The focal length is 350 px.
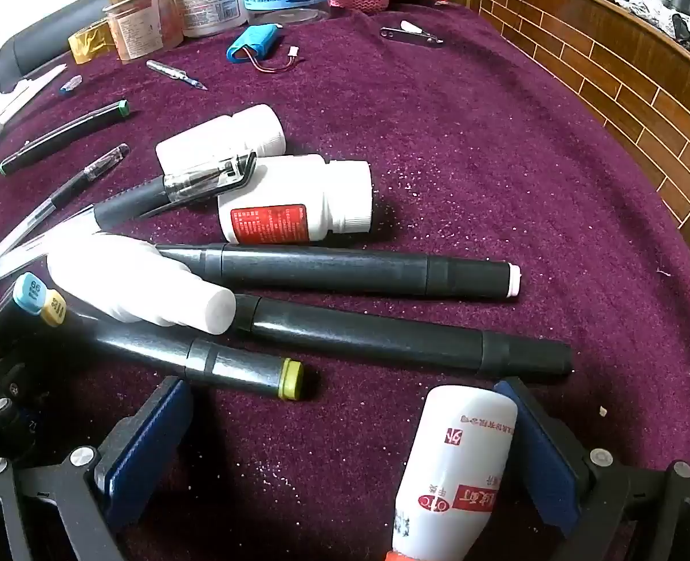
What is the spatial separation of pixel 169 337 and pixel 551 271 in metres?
0.156

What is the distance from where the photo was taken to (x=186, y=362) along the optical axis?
0.102 m

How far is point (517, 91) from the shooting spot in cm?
22.0

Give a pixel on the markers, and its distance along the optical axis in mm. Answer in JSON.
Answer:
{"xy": [393, 340], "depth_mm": 107}

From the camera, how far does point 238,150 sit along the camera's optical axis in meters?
0.146

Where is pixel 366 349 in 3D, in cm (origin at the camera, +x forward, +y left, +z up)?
(10.8, -0.7, -2.2)

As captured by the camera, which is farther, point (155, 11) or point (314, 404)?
point (155, 11)

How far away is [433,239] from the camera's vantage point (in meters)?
0.148

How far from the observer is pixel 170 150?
0.138 metres

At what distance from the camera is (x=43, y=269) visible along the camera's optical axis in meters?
0.138

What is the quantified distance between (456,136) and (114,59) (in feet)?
1.443

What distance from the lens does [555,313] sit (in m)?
0.127

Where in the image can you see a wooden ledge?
(622, 83)

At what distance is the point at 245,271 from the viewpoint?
123 mm

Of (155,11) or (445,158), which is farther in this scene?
(155,11)

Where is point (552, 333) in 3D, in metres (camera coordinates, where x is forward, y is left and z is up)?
(0.123, -0.083, -0.021)

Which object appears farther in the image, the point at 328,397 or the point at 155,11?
the point at 155,11

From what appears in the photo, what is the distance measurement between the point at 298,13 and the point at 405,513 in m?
0.413

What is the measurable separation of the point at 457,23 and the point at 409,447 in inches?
14.95
